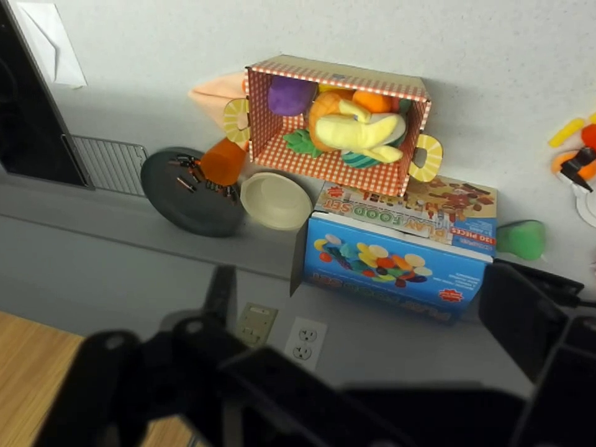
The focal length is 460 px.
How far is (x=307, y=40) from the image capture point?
28.37 inches

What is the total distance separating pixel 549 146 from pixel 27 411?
2.557 feet

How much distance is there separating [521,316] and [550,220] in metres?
0.775

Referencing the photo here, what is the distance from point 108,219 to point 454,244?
0.886 meters

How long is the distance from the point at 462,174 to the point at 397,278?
215 millimetres

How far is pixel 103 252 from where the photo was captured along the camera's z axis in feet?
3.635

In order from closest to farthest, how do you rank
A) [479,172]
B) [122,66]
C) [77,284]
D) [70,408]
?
[70,408] → [479,172] → [122,66] → [77,284]

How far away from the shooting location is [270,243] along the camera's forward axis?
3.579ft

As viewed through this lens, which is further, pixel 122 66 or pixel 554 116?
pixel 122 66

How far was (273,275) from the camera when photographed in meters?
1.020

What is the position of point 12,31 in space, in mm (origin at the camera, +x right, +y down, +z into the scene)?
(-579, -388, 886)

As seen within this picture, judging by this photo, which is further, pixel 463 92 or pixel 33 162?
pixel 33 162

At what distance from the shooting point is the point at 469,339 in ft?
2.900

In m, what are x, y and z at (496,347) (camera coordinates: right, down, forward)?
(0.364, 0.230, 0.867)

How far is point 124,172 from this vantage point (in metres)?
1.089

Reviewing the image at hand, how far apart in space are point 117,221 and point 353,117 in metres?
0.779

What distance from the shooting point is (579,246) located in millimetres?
838

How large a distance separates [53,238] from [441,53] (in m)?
1.012

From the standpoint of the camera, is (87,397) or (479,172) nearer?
(87,397)

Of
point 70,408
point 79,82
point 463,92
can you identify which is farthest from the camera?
point 79,82

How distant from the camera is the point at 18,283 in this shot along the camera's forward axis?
1.055 metres

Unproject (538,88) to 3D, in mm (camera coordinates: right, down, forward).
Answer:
(339, -191, 669)

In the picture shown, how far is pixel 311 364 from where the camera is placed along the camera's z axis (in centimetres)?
85.5
